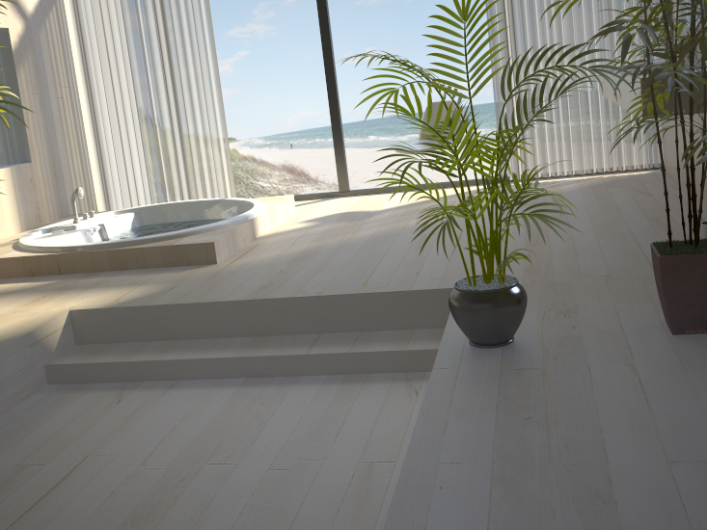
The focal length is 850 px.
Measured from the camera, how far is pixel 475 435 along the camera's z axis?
2.21 meters

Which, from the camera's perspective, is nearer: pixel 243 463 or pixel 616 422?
pixel 616 422

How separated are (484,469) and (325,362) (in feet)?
5.15

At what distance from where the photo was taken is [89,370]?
3.77 metres

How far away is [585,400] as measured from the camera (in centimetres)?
234

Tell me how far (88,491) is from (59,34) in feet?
15.8

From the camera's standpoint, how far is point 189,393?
3.51 metres

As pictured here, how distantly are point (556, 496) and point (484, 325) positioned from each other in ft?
3.10

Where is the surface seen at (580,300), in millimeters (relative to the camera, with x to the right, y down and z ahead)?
(852, 130, 3257)

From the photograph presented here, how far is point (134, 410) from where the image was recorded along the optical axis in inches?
134

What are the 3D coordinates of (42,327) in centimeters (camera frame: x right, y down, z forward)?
(-139, 28, 381)

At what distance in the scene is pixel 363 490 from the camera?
2.55 meters

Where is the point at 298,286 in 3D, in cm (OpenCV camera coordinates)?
(-26, 10, 397)

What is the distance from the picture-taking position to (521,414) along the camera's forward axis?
2.30 meters

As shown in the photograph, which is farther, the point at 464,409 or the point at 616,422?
the point at 464,409

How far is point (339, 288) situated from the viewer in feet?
12.6

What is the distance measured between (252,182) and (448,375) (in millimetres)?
14277

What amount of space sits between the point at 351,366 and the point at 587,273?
1068 mm

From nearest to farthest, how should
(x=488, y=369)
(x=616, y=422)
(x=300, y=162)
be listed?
1. (x=616, y=422)
2. (x=488, y=369)
3. (x=300, y=162)

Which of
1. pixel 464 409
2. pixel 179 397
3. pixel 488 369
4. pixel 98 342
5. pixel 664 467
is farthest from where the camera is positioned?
pixel 98 342

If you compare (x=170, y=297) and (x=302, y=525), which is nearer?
(x=302, y=525)

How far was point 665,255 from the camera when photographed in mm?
2690

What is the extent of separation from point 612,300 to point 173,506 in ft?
5.67
